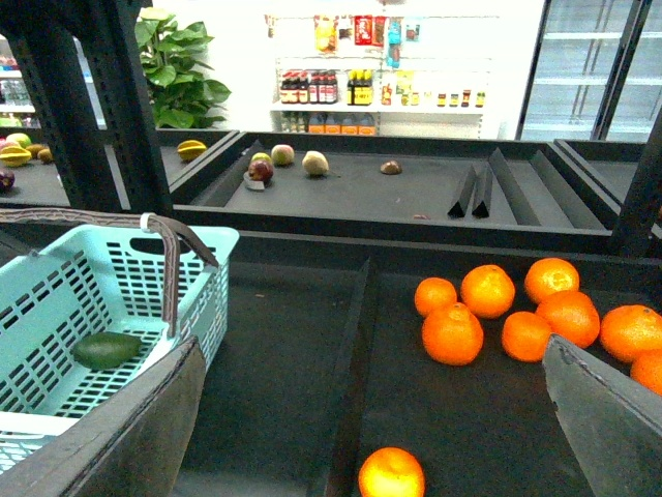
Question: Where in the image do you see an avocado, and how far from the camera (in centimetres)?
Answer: (x=108, y=349), 63.6 centimeters

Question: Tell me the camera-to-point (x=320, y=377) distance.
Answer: 64.6 centimeters

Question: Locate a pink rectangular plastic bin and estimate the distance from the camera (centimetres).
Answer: I don't see a pink rectangular plastic bin.

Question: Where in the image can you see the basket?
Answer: (x=61, y=300)

